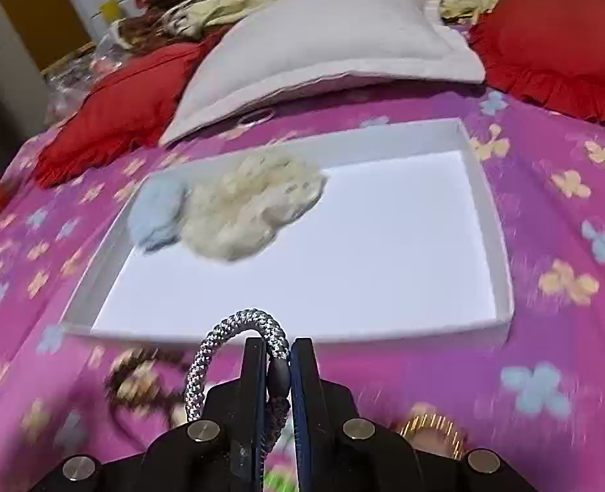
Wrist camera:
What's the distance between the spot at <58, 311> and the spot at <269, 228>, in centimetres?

23.8 centimeters.

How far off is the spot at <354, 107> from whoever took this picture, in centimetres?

46.1 centimeters.

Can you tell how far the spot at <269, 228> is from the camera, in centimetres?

33.0 centimeters.

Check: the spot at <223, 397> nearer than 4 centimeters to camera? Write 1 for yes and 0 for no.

0

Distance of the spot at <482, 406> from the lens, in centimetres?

19.2 centimeters.

